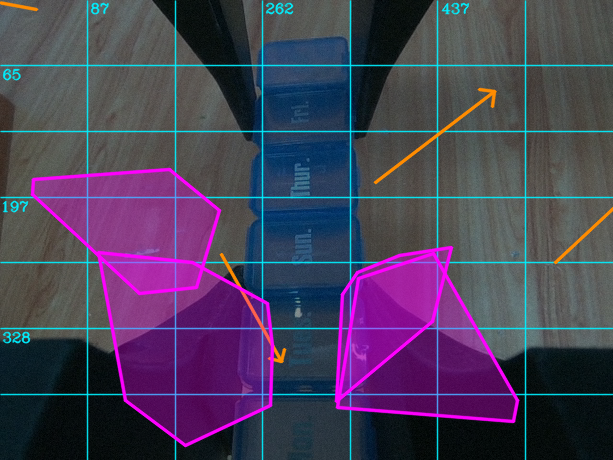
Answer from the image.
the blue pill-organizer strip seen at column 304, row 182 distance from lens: 13.4 centimeters
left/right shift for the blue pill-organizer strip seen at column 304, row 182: 0.3 centimeters left
